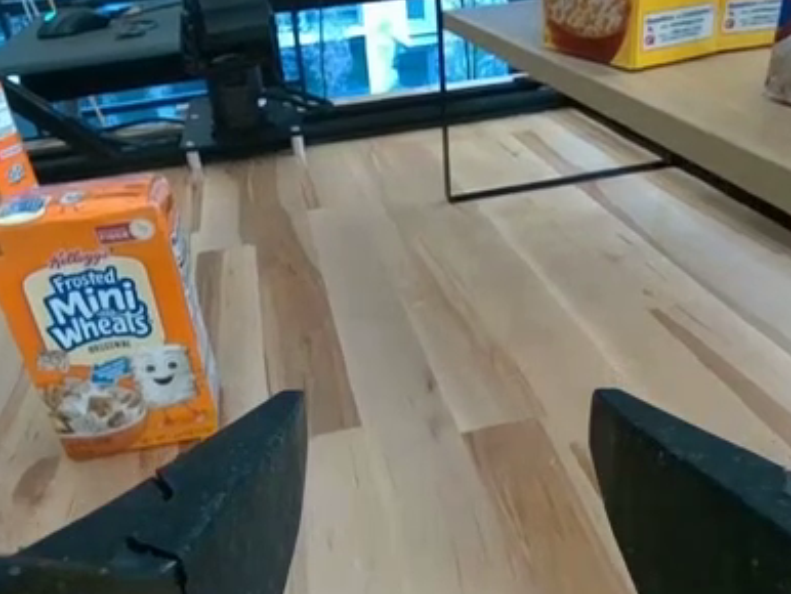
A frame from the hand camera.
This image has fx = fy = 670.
<question>By how much should the gripper move forward to bring its tips level with the orange box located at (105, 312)? Roughly is fine. Answer in a sentence.</question>
<answer>That'd be 168 millimeters.</answer>
<question>quick check: the orange box left or right of the tool tip
Tell me briefly.</question>
<answer>Looks like left.</answer>
